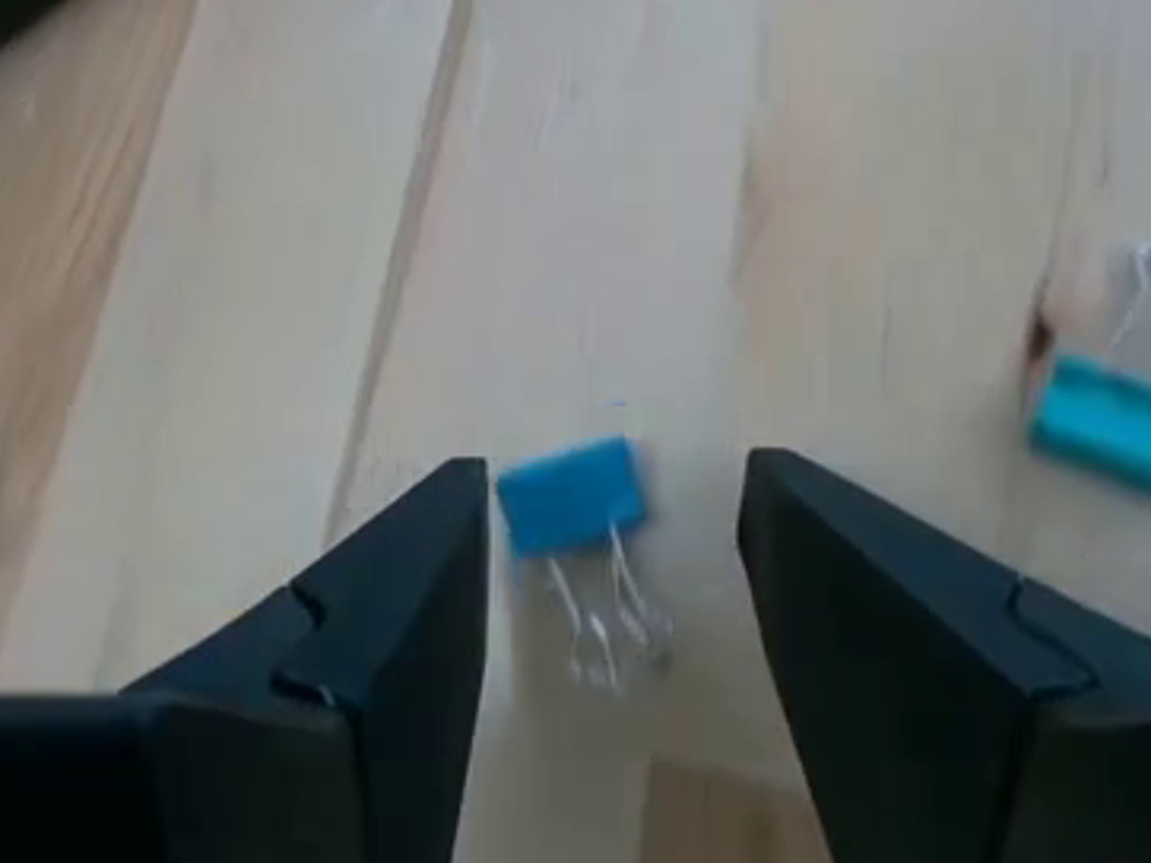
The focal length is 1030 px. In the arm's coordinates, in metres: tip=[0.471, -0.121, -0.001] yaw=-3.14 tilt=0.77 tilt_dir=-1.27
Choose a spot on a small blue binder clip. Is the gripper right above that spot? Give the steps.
Small blue binder clip: pixel (572, 502)
Spot straight below the gripper: (624, 505)
Offset right in the picture ≈ -0.006 m
Offset up in the picture ≈ 0.000 m
Picture right, in the arm's axes = (cos(yaw), sin(yaw)) = (cos(-3.14), sin(-3.14)) = (-1.000, -0.002)
Picture up, in the arm's axes = (-sin(yaw), cos(yaw)) = (0.002, -1.000)
Move = offset right × picture right + offset up × picture up = -0.006 × (-1.000, -0.002) + 0.000 × (0.002, -1.000) = (0.006, 0.000) m
Goal = tip + move = (0.471, -0.121) + (0.006, 0.000) = (0.477, -0.121) m
Distance to move = √(0.006² + 0.000²) = 0.006 m
Lined up (within 0.02 m)? 0.006 < 0.02, so yes
